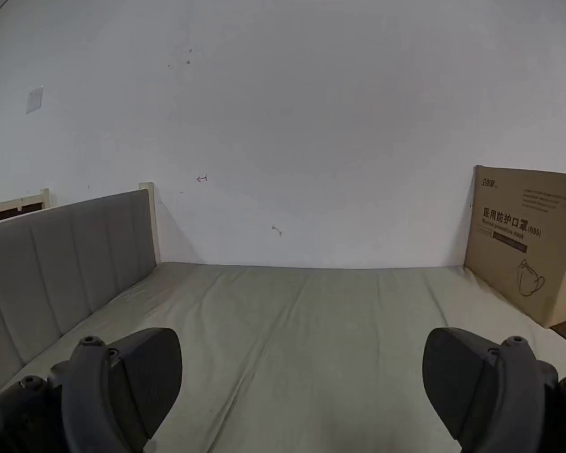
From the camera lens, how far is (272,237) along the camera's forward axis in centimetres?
112.6

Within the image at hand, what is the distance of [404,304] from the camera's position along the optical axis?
77.0 cm

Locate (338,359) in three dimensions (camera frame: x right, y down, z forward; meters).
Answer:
(0.128, 0.319, 0.545)

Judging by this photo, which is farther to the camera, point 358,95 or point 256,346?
point 358,95

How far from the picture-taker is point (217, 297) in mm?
856

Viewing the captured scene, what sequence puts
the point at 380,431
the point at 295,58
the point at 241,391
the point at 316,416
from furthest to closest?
the point at 295,58 → the point at 241,391 → the point at 316,416 → the point at 380,431

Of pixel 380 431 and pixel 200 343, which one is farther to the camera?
pixel 200 343

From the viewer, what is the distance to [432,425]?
320mm

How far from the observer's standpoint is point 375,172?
3.335ft

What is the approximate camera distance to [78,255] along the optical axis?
642 millimetres

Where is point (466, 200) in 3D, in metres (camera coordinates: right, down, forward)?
(0.874, -0.121, 0.998)

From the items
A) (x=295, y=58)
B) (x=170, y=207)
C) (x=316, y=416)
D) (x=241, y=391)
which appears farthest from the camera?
(x=170, y=207)

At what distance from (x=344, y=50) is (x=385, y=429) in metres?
1.264

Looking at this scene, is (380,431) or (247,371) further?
(247,371)

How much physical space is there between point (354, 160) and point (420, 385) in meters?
0.857

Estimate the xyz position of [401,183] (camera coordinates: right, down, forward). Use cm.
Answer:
(51.2, -18.8, 101.5)

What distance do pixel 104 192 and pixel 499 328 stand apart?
1.806 m

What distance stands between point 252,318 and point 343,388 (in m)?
0.358

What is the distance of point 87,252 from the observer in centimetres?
68.5

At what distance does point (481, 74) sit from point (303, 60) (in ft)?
2.915

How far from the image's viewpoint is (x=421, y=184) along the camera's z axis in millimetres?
1007

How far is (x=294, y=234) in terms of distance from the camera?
111.3 cm

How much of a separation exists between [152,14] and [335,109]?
3.657ft
